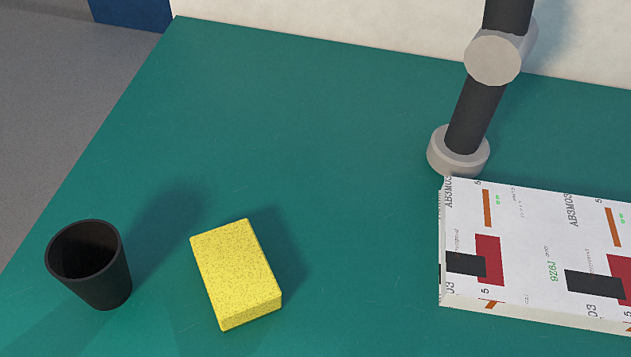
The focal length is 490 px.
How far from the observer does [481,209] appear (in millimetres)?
574

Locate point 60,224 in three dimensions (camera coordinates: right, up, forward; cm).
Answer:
(-29.7, -5.4, 57.0)

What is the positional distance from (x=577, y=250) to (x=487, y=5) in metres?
0.288

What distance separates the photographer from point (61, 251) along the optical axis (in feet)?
1.546

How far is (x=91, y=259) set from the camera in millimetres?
509

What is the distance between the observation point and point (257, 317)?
0.505 meters

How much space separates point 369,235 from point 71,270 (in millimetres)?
323

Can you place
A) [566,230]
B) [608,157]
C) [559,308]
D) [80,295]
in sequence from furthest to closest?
[608,157] > [566,230] > [559,308] > [80,295]

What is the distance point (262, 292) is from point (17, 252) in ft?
0.941

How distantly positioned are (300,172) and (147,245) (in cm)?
20.8

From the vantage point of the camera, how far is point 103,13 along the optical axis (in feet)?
6.617

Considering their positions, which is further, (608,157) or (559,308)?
(608,157)

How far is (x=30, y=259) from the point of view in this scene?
54.0 centimetres

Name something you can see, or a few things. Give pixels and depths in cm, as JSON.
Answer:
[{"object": "cup", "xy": [87, 258], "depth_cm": 50.4}, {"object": "book", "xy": [546, 258], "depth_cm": 53.7}, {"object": "sponge", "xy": [236, 275], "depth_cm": 49.8}]

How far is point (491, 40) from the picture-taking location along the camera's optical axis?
0.486 m

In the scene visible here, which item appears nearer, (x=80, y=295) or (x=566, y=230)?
(x=80, y=295)

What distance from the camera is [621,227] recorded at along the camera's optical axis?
56.7 centimetres

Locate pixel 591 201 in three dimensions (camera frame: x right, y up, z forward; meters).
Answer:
(0.336, -0.028, 0.590)
